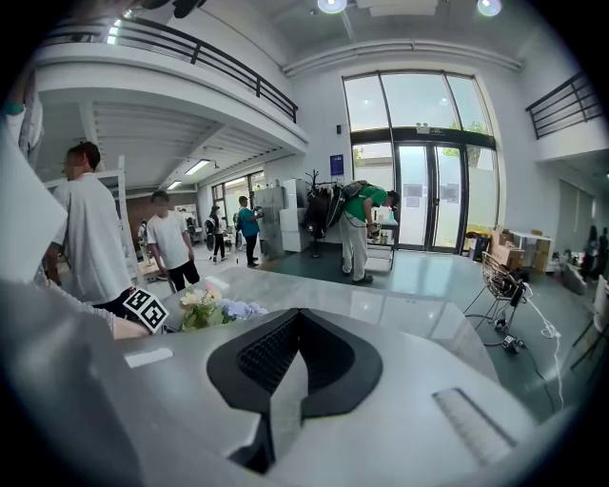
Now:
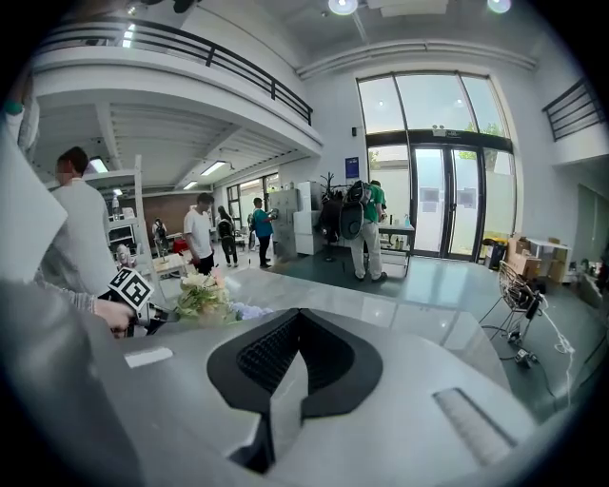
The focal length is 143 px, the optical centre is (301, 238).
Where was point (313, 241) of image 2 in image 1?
[300, 238]
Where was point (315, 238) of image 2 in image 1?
[301, 235]
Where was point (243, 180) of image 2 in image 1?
[227, 178]
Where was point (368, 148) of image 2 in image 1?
[353, 146]
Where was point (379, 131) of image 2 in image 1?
[363, 129]
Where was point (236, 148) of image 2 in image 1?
[220, 147]
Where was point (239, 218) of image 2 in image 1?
[225, 217]
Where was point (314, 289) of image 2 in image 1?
[299, 284]
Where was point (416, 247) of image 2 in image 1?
[400, 241]
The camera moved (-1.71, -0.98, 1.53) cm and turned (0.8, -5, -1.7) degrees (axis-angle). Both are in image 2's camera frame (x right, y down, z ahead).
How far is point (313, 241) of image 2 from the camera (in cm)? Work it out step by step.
Same point in image 1: (300, 238)
Lens distortion: small
Corrected for the turn = (300, 238) rotated by (-0.8, 5, 1.7) degrees = (312, 240)
Disparity in x = 312 - 313 = -1 px, too small to triangulate
Depth by eye ≈ 315.9 cm
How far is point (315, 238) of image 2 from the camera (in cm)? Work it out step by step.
Same point in image 1: (301, 235)
Lens distortion: small
Corrected for the turn = (301, 235) rotated by (-0.8, 5, 1.7) degrees = (314, 237)
Disparity in x = 314 - 315 = -1 px, too small to triangulate
Depth by eye ≈ 320.5 cm
